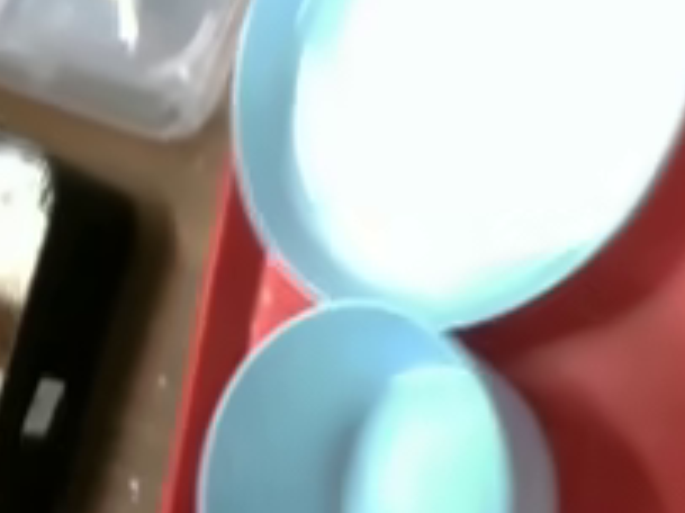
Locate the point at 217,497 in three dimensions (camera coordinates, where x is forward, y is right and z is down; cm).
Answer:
(36.3, -3.8, 7.8)

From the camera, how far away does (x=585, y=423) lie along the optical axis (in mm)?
326

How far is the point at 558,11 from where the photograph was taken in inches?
14.02

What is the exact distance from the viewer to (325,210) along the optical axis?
405mm

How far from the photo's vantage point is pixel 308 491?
1.233 feet

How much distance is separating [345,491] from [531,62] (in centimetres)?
15.7

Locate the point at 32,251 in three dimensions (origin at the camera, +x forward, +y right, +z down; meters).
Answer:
(0.519, -0.130, 0.000)

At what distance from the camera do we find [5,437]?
460mm

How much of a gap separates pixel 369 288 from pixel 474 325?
0.137 ft

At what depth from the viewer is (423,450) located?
0.360 m

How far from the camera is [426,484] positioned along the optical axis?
0.358 m

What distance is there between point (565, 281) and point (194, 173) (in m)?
0.183

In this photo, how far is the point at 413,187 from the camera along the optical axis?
382 millimetres

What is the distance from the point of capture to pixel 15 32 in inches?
16.00

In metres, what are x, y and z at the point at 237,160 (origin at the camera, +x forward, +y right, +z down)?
(0.414, -0.034, -0.033)

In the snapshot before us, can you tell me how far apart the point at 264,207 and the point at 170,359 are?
0.088 meters
